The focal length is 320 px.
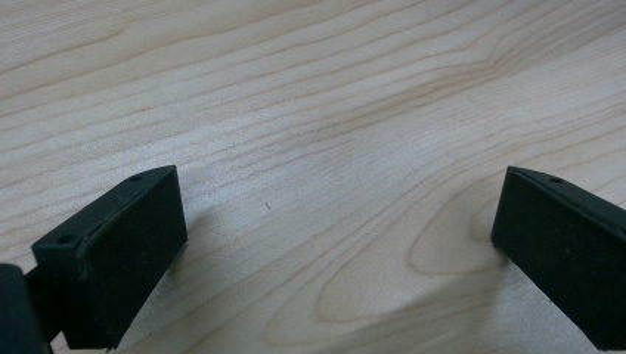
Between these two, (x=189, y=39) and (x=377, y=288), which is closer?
(x=377, y=288)

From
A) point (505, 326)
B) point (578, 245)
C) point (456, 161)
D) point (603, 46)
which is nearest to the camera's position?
point (578, 245)

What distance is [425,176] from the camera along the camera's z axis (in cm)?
10.4

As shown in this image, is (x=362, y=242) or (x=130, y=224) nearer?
(x=130, y=224)

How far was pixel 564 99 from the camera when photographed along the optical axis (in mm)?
117

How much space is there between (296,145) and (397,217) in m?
0.04

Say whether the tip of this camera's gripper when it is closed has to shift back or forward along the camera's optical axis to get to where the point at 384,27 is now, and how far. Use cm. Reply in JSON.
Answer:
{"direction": "forward", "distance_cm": 1.8}

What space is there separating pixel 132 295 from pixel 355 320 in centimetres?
5.5

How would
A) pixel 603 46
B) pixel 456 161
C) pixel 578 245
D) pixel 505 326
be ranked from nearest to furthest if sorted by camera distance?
pixel 578 245
pixel 505 326
pixel 456 161
pixel 603 46

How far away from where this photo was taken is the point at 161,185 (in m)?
0.07

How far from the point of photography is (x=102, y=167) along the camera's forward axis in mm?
105

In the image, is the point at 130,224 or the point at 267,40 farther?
the point at 267,40

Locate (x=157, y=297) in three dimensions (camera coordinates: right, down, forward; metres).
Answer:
(-0.043, 0.033, 0.089)

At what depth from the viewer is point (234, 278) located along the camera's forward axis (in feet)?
0.30

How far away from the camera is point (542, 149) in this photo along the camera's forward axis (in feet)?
0.35

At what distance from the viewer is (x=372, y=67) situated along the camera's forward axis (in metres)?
0.12

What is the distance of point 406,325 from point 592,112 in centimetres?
10.3

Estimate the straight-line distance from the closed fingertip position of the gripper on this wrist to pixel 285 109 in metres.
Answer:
0.04

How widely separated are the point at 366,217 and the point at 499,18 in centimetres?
10.7

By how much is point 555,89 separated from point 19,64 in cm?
20.4

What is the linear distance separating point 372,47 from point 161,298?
0.11 m

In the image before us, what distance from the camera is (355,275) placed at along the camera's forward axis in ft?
0.30

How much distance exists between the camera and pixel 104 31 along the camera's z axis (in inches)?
5.10

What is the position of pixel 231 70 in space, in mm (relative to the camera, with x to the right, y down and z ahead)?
(-31, -41, 122)

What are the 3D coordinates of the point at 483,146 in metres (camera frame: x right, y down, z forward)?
(0.058, -0.010, 0.109)

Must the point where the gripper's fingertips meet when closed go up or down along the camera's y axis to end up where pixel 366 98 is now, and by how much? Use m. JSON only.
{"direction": "up", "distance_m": 0.036}

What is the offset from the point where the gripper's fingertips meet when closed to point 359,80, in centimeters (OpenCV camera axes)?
(0.8, -4.4, 0.6)
